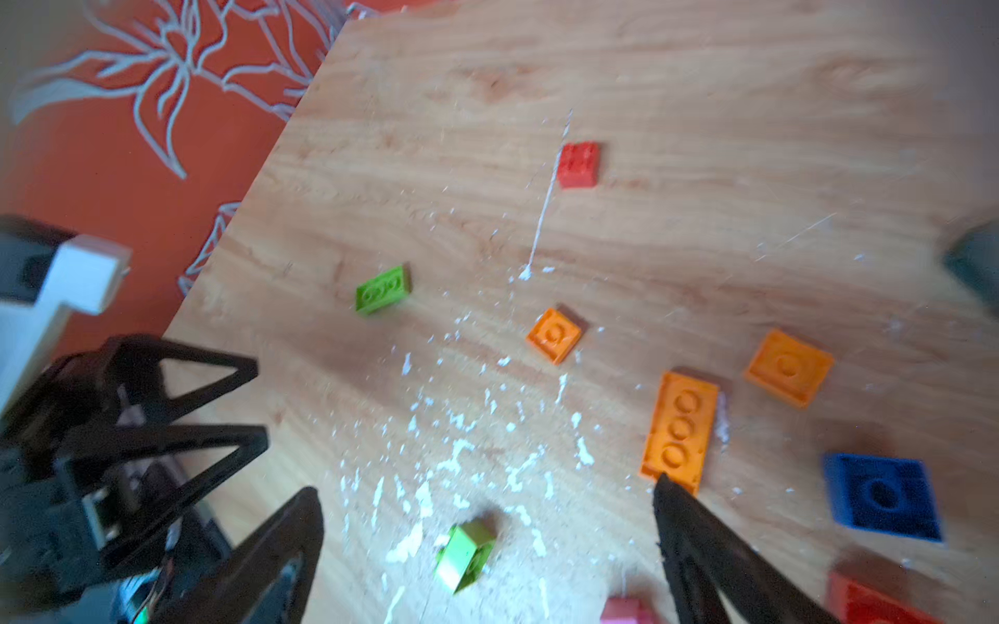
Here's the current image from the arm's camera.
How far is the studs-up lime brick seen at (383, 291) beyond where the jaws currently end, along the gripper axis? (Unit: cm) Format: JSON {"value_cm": 27.6}
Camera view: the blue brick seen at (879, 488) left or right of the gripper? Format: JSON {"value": "right"}
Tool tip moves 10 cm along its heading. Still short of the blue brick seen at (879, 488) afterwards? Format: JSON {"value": false}
